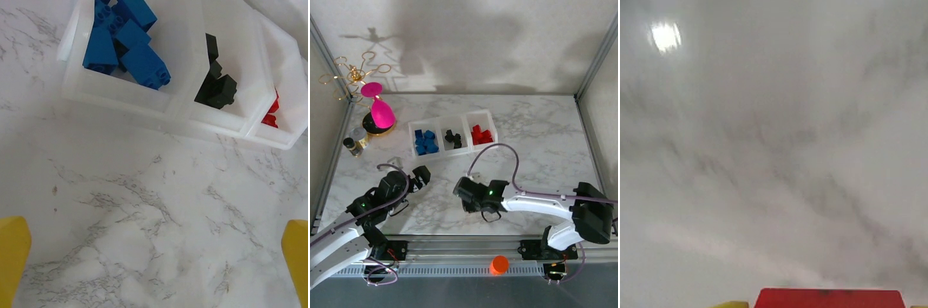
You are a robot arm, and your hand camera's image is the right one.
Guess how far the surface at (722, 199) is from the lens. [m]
0.155 metres

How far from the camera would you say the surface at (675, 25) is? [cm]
15.3 centimetres

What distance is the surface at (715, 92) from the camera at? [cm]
15.2 centimetres

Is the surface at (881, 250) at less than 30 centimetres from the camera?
yes

